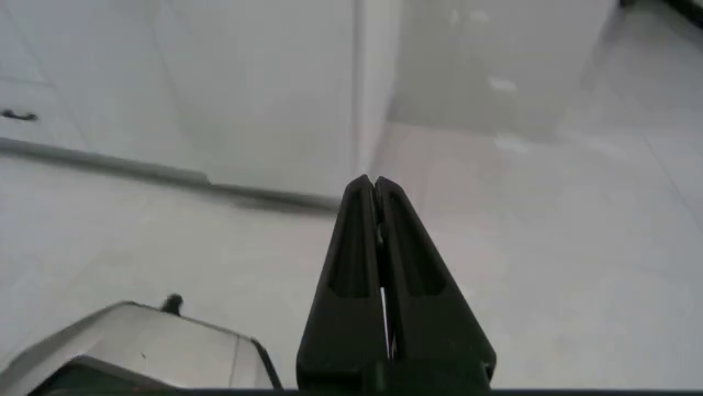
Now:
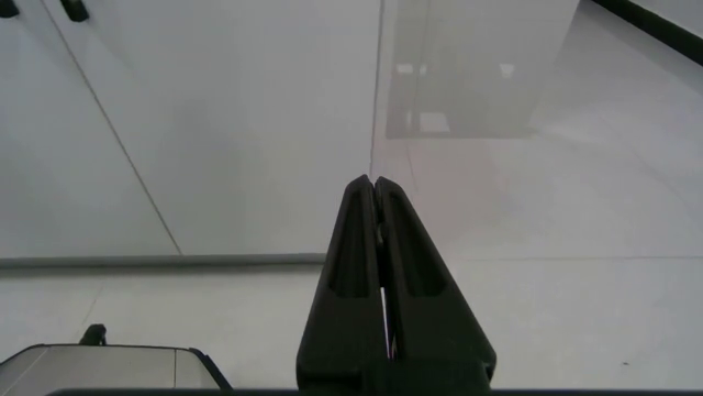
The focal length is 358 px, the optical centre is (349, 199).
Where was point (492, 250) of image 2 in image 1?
[472, 230]
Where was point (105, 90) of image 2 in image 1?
[174, 35]
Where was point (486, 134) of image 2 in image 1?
[508, 137]
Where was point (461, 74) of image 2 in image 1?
[489, 76]
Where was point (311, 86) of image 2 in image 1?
[305, 46]
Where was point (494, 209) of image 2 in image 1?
[489, 199]
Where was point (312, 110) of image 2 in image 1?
[306, 66]
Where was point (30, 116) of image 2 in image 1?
[130, 49]
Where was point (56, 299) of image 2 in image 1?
[128, 195]
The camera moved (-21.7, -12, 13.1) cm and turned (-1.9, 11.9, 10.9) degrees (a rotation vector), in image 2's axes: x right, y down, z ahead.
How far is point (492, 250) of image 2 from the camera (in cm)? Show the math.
In image 1: (472, 230)
Lens distortion: small
With the camera's turn undone = (472, 230) rotated by (1.9, -11.9, -10.9) degrees = (396, 201)
Disparity in x = 396 − 492 = -96 px
Pixels from centre = 396 − 349 = 47 px
Depth = (focal length × move right − pixels from centre × move ahead) ÷ disparity = (358 × (-21.7) − 47 × 13.1) ÷ (-96) = (-7768.6 − 615.7) ÷ (-96) = -8384.3 ÷ (-96) = 87.3 cm
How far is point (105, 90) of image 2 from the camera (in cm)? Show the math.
In image 1: (174, 35)
Lens distortion: small
With the camera's turn undone = (174, 35) rotated by (1.9, -11.9, -10.9) degrees = (30, 44)
Disparity in x = 30 − 105 = -75 px
Pixels from centre = 30 − 349 = -319 px
Depth = (focal length × move right − pixels from centre × move ahead) ÷ disparity = (358 × (-21.7) − (-319) × 13.1) ÷ (-75) = (-7768.6 − (-4178.9)) ÷ (-75) = -3589.7 ÷ (-75) = 47.9 cm
